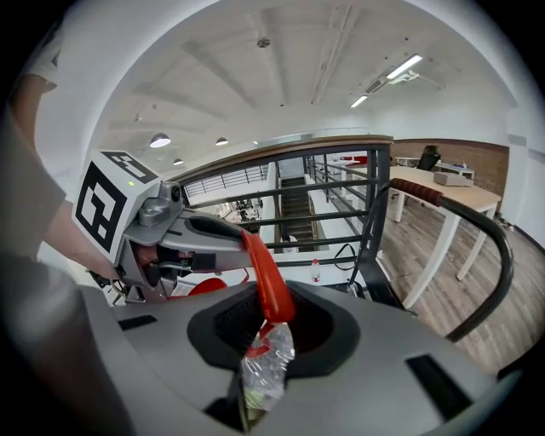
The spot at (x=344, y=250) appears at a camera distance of 109.4 cm.
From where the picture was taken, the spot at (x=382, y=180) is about 56.5 cm away.
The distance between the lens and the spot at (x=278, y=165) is 676.6 cm.
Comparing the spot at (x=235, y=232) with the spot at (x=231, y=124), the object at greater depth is the spot at (x=231, y=124).
